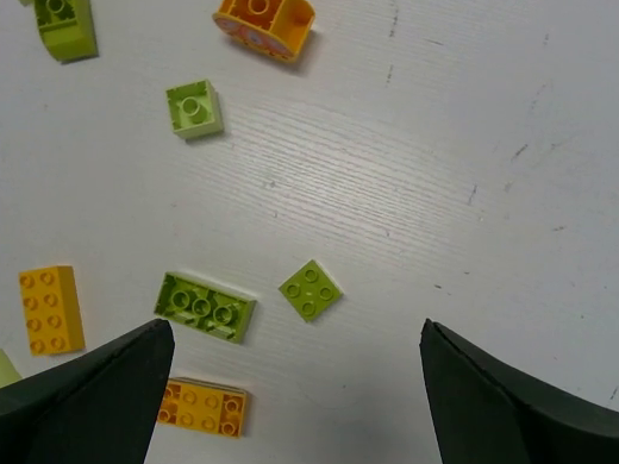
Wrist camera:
[request] To bring the lime green lego at pixel (192, 102) over to the orange lego at pixel (49, 295), does the robot need to move it down or up in the image?
A. up
B. down
[reply] B. down
[request] hey, in this photo is the orange lego at pixel (49, 295) on the left or right side of the lime green lego at pixel (192, 102)?
A. left
B. right
[reply] A. left
